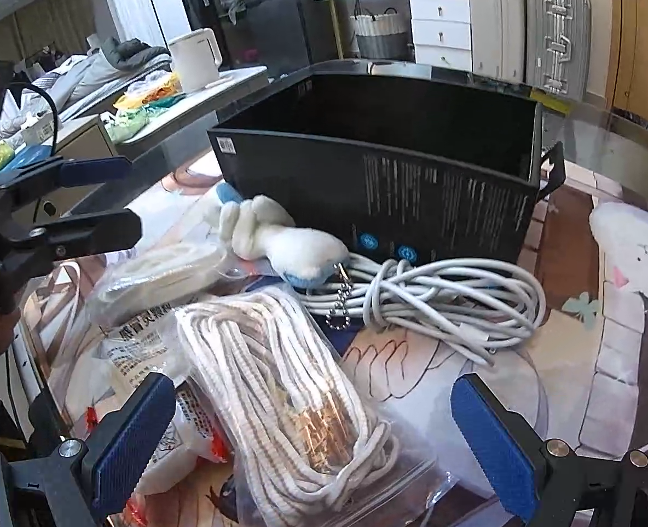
- depth from camera for the spot at pixel (430, 464)
Use m.
- Depth: 0.109 metres.
- Distance of the spot at pixel (75, 324) from the lens, in m?
- 0.189 metres from the camera.
- What distance separates the spot at pixel (158, 60) from the camera, in m?
- I'd estimate 1.549 metres.
- Compare the depth of the spot at pixel (206, 13) and the spot at pixel (537, 254). Which is farther?
- It's the spot at pixel (206, 13).
